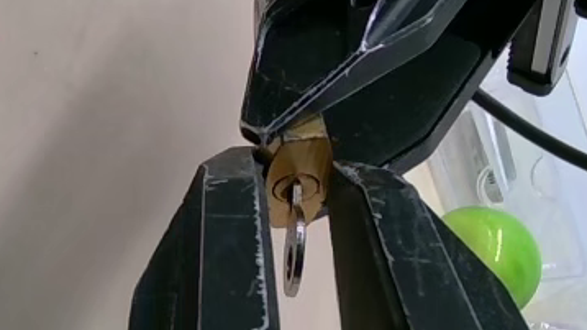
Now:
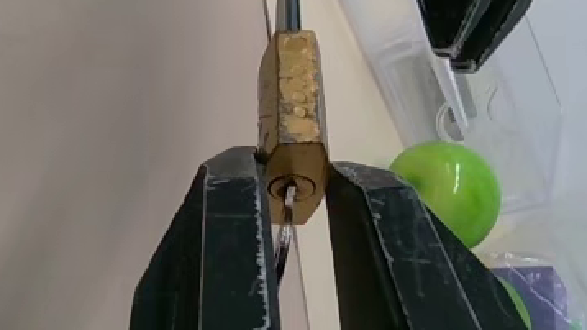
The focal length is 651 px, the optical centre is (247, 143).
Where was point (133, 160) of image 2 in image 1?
hidden
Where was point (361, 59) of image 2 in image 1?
hidden
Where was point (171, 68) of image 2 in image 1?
[229, 125]
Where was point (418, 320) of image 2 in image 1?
on the gripper
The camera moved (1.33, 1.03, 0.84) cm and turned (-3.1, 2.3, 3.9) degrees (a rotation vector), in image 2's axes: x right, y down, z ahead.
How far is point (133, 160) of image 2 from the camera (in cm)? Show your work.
In image 1: hidden, so can't triangulate
Depth ≈ 26.3 cm
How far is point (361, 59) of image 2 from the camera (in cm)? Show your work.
In image 1: hidden, so can't triangulate
Depth ≈ 49.5 cm
